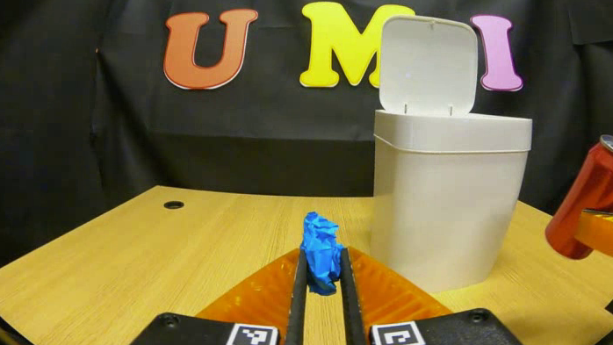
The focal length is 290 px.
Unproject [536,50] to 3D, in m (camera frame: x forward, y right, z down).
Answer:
(0.611, 0.763, -0.429)

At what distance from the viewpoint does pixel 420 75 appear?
0.41 metres

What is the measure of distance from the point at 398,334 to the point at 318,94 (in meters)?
0.70

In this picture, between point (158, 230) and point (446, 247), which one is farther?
point (158, 230)

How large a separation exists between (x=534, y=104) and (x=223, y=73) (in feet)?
3.18

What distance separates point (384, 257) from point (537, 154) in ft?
2.45

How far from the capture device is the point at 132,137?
0.72 m

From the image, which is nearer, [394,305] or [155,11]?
[394,305]

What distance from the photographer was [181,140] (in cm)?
71.7

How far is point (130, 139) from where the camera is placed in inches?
28.21

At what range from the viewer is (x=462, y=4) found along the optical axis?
651 mm

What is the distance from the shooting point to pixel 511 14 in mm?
608

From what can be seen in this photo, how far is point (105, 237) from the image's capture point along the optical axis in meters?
0.41

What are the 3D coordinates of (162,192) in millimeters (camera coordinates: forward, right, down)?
(676, -382, 71)

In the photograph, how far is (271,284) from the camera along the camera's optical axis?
11.6 cm

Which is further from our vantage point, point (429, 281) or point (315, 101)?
point (315, 101)

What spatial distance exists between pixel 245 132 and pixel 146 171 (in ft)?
1.12
